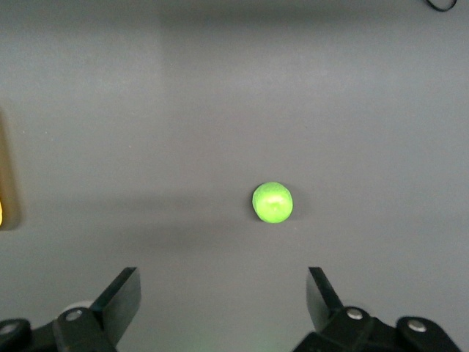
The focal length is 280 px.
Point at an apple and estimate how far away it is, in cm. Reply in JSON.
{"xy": [272, 203], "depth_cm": 50.2}
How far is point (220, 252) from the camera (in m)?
0.59
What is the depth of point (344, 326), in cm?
9.8
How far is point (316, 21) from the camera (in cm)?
50.2
